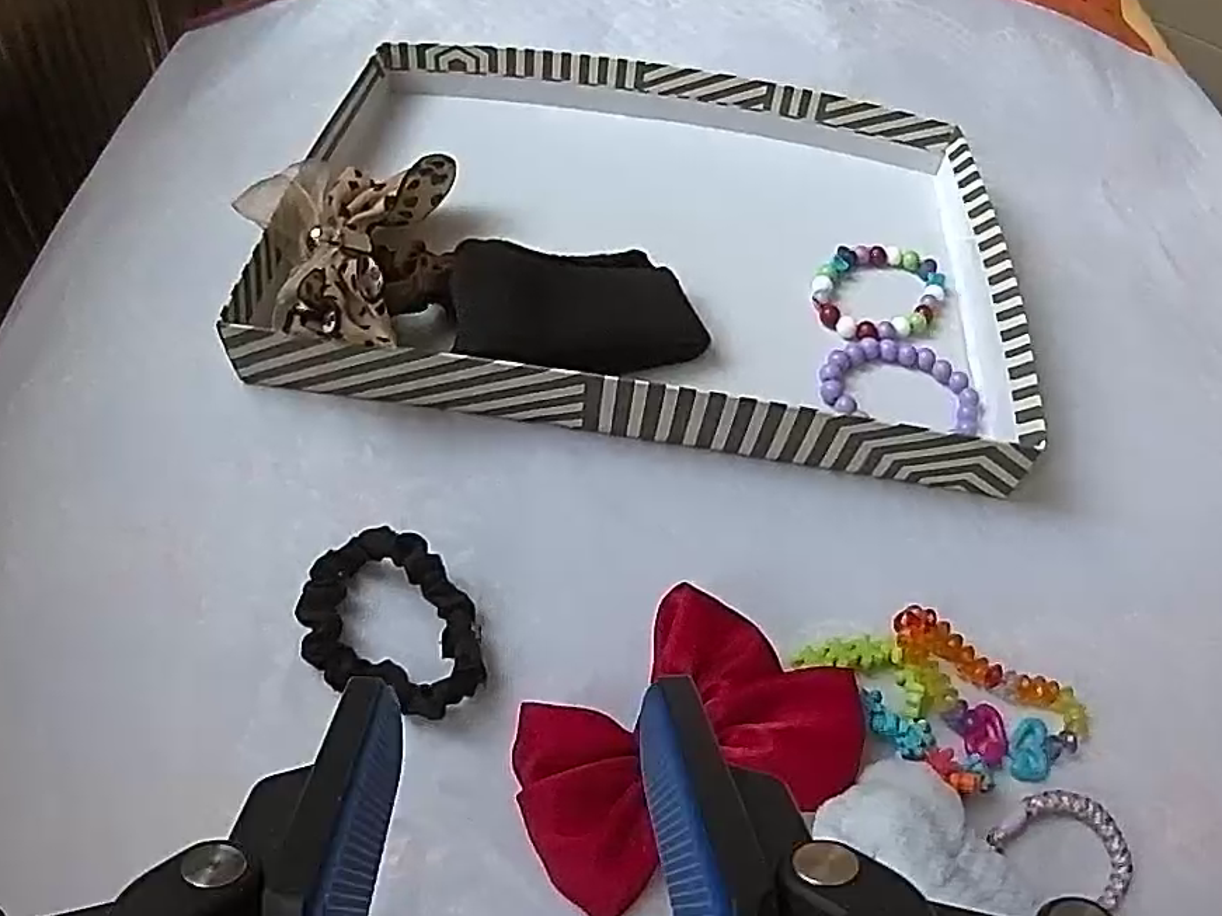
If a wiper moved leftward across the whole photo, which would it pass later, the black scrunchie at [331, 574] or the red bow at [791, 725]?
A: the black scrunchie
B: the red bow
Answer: A
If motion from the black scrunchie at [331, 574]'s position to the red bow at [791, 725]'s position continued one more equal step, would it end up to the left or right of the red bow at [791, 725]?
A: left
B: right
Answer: B
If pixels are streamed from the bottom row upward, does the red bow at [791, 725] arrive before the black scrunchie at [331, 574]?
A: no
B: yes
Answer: B
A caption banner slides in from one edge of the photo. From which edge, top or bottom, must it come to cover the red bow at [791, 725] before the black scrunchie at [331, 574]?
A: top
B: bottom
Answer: B
